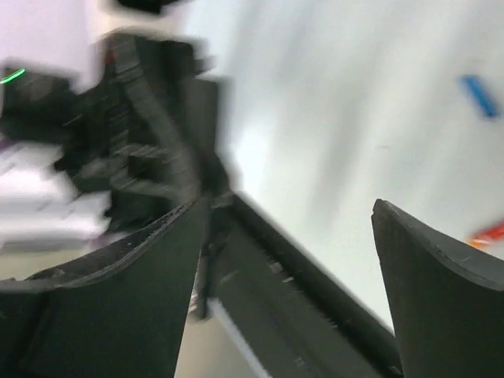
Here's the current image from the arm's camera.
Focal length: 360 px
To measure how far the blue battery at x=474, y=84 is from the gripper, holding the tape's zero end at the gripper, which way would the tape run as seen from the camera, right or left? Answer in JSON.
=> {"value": "right"}
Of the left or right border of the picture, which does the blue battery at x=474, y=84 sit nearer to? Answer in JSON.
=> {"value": "right"}
